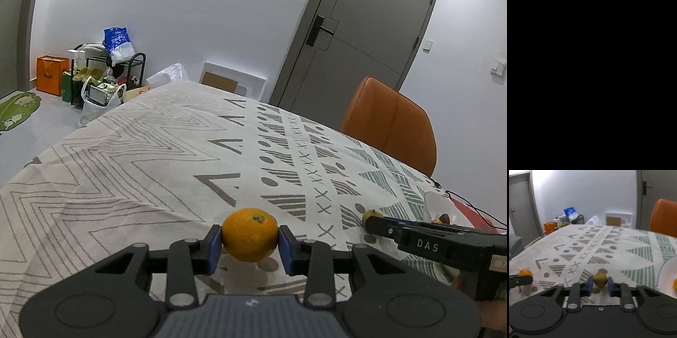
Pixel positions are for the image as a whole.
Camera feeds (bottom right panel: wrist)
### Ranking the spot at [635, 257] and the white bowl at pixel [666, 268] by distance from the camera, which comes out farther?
the spot at [635, 257]

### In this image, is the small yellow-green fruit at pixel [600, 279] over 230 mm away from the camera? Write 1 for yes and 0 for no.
0

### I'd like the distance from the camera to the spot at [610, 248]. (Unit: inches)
10.1 in

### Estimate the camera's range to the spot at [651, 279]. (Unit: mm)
153 mm

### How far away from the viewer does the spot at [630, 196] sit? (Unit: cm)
117.1 cm

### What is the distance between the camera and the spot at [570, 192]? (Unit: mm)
1565 mm

